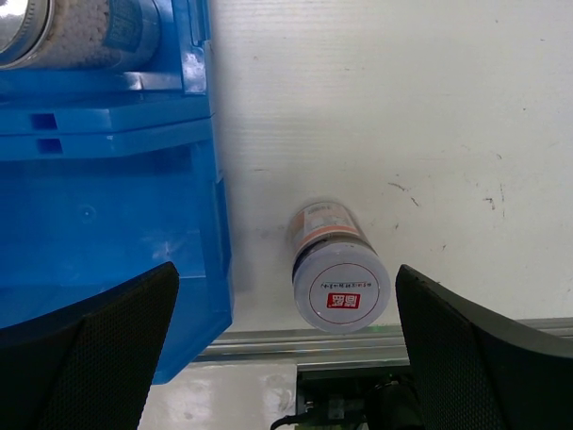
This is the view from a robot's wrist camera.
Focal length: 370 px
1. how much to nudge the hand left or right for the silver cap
Left 3.2 inches.
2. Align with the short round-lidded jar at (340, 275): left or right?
Right.
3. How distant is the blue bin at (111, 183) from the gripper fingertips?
8.0 inches.
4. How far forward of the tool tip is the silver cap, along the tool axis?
1.6 inches.
